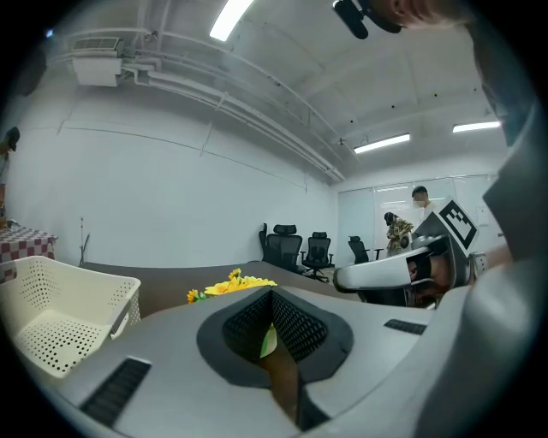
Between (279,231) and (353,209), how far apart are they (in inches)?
100.48

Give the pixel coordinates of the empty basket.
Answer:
[52, 325]

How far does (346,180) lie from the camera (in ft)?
11.161

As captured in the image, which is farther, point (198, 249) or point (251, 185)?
point (251, 185)

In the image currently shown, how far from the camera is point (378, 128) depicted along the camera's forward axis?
2144mm

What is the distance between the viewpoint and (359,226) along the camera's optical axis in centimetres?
304.5

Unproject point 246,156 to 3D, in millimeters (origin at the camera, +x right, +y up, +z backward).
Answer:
(-467, 1064, -2039)

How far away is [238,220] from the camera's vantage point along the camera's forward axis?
1932 mm

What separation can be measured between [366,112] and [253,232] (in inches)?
135.62

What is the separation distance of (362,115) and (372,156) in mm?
1211

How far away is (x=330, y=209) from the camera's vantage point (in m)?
3.569

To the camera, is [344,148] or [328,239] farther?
[344,148]

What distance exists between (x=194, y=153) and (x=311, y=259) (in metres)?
2.780

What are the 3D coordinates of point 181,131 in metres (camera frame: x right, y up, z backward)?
(-1.297, 1.239, -1.390)

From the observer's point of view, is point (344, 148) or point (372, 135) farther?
point (344, 148)

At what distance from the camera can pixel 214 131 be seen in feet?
5.543

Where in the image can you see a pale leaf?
[268, 341]

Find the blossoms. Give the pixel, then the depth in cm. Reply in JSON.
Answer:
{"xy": [231, 285], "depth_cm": 24.0}

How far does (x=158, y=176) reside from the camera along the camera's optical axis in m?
1.255

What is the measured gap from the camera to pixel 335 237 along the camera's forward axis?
11.348 feet
